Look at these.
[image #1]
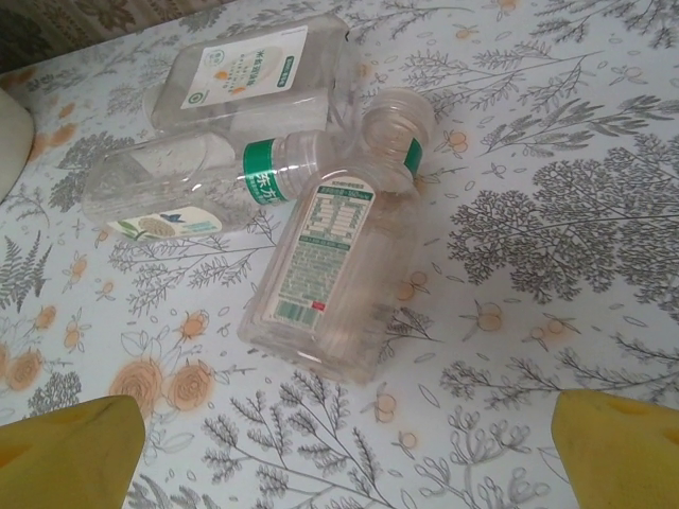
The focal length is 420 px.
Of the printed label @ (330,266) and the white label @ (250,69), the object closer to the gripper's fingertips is the printed label.
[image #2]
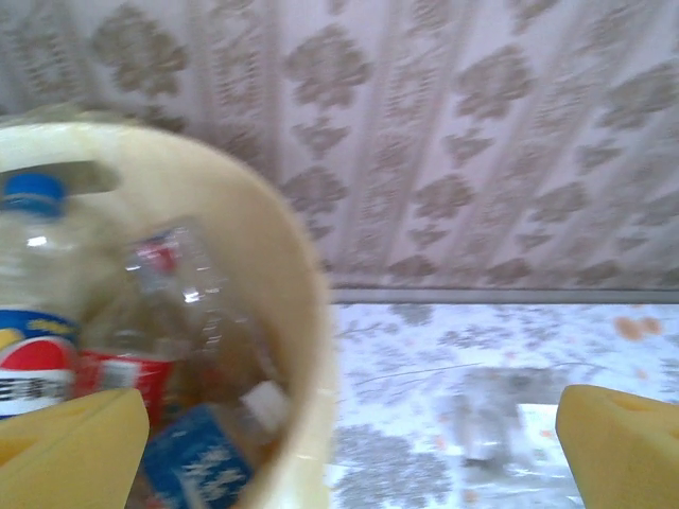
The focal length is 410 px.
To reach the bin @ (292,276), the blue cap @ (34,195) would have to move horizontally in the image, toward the right.
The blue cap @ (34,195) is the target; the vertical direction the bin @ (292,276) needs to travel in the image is up.
